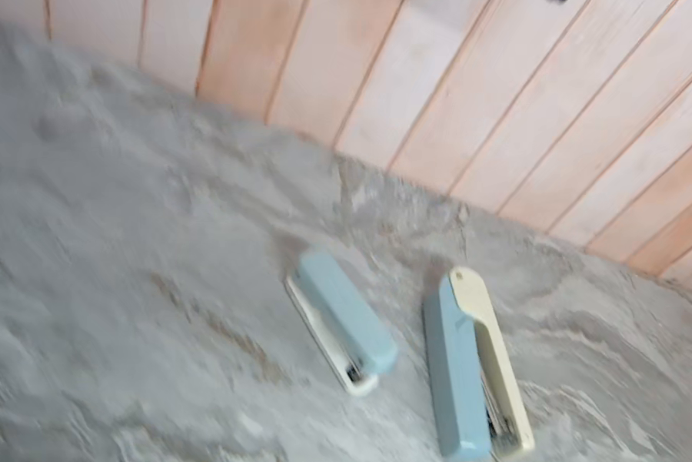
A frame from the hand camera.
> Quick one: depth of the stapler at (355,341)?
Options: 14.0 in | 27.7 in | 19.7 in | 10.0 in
14.0 in
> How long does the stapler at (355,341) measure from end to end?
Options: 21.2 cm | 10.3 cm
10.3 cm
